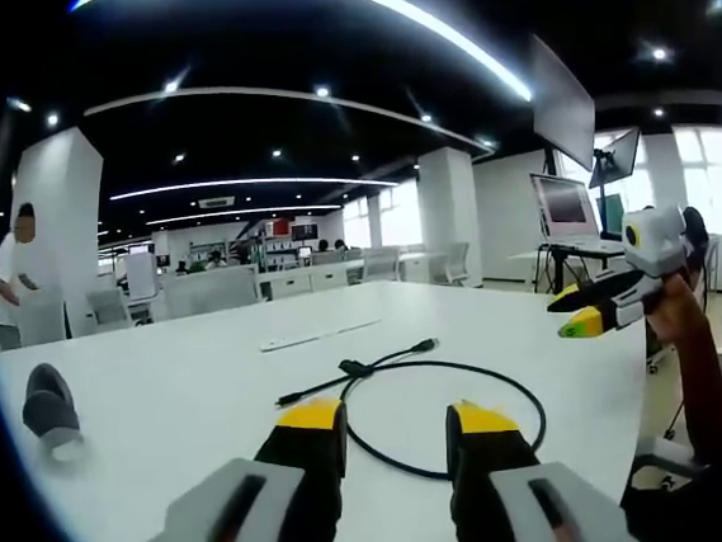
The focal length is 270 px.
Operator: Report the depth value at the point at (x=248, y=301). Report lengths in meters. Digits only.
Robot: 1.23
Operator: What's the length of the vector from the point at (x=248, y=301) to the point at (x=449, y=368)? Report lengths in meters. Digits only.
Robot: 1.10
Operator: What distance is the point at (x=466, y=249) from the camera at? Report lengths in meters. Digits only.
Robot: 3.86
Operator: At what distance from the camera does the point at (x=490, y=246) appear? Report lengths in meters. Digits only.
Robot: 5.67
